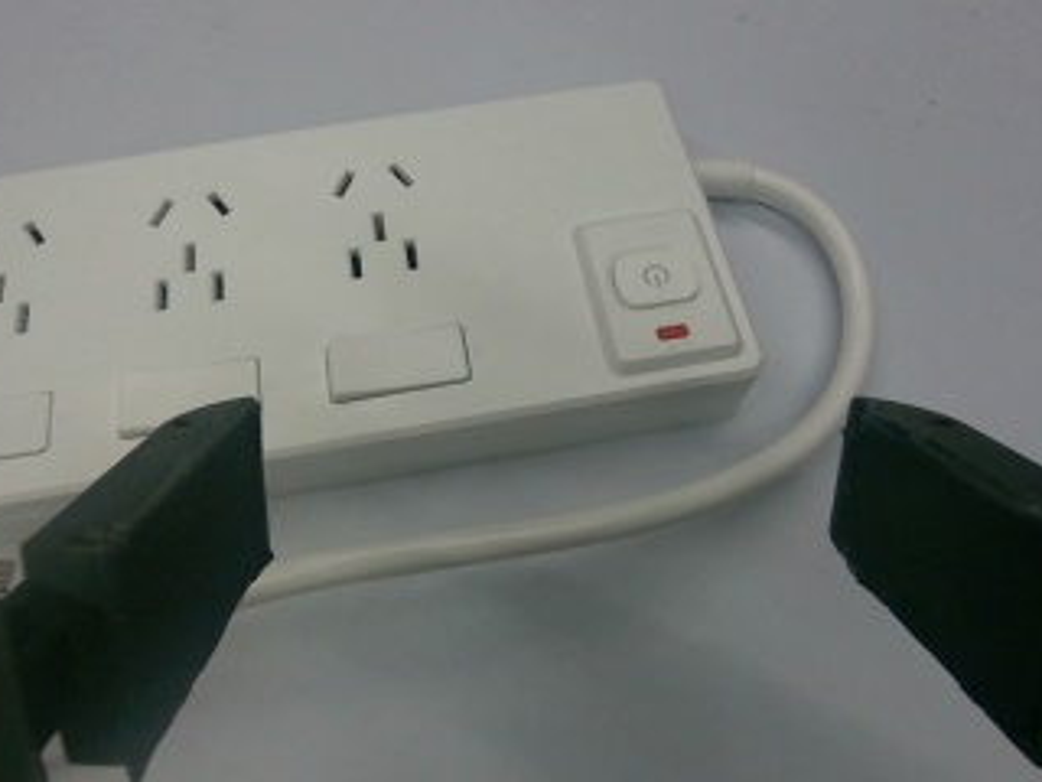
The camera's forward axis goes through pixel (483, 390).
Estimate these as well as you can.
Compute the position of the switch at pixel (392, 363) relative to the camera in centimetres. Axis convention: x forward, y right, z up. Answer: (15.0, -1.9, 0.6)
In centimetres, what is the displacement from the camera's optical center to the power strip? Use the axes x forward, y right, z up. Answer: (15.9, -1.0, 2.6)
